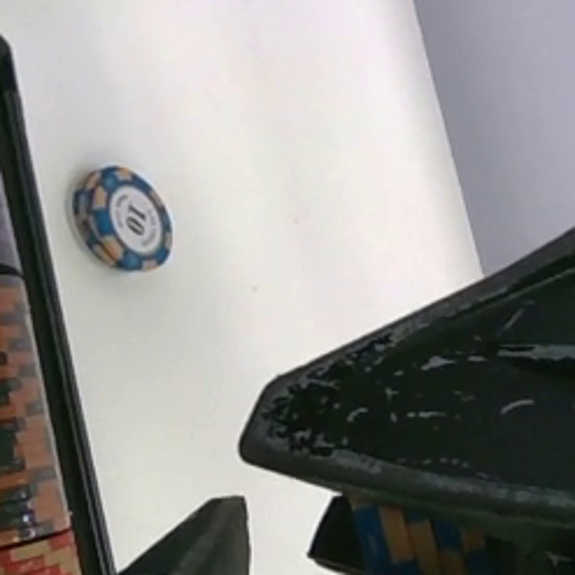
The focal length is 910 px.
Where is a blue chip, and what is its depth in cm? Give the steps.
Pixel: (122, 217)
Opposite edges: (97, 170), (146, 268)
Span in pixels = √((146 - 97)² + (268 - 170)²) = 110 px
True span ≈ 4.1 cm
Depth = focal length × true span / span in pixels = 910 × 4.1 / 110 = 33.9 cm
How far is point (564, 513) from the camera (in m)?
0.105
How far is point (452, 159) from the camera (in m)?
0.687
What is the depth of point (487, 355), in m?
0.119
